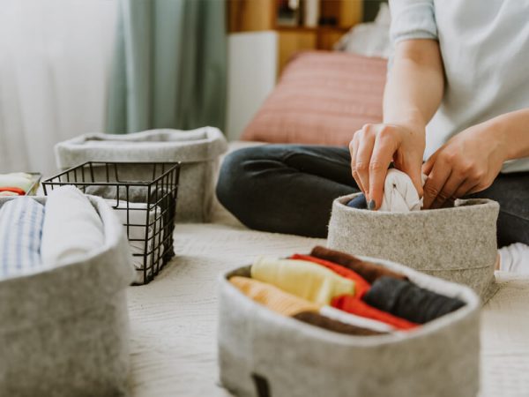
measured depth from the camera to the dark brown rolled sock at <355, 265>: 3 ft.
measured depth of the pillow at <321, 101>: 7 ft.
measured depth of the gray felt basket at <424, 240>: 4 ft.
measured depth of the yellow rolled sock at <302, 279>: 3 ft.
